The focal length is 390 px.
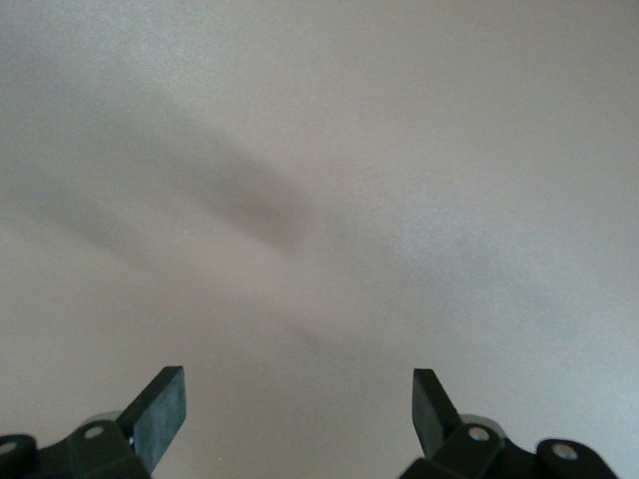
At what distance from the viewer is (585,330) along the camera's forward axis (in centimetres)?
28.6

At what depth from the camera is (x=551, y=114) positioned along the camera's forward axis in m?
0.24

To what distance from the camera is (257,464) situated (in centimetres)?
28.8

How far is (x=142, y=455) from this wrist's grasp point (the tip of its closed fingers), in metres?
0.07

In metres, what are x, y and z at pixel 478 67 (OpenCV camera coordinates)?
(0.091, -0.103, 0.225)

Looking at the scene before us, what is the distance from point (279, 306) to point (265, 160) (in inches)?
3.72

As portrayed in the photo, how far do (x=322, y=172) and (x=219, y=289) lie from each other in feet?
0.32

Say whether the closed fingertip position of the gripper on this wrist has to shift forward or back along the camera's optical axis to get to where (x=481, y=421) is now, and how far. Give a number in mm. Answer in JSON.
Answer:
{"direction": "back", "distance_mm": 52}

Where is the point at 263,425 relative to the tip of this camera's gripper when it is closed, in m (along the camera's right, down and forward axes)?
(-0.033, 0.069, 0.114)

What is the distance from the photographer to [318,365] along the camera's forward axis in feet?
0.88

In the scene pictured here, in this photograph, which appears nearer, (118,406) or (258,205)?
(258,205)

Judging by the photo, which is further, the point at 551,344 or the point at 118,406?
the point at 551,344

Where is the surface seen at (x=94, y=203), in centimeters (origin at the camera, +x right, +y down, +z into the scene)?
(-13.2, -2.4, 22.3)

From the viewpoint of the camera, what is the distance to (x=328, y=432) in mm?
287

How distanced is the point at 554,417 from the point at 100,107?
386 mm

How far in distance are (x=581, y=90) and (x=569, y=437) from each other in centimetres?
26.8

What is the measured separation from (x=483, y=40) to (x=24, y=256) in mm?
297

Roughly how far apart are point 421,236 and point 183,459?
234 mm

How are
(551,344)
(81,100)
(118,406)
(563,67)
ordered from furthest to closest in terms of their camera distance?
(551,344)
(118,406)
(563,67)
(81,100)

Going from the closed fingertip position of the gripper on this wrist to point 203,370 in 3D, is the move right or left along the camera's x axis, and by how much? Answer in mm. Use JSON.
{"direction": "left", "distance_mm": 70}

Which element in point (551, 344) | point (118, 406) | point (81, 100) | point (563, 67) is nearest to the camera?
point (81, 100)

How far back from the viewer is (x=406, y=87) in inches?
8.80

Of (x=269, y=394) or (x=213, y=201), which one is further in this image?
(x=269, y=394)

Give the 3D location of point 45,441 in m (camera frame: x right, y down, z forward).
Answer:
(-0.189, 0.135, 0.262)

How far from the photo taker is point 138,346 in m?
0.25

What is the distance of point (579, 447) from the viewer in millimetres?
96

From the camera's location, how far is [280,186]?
0.760 ft
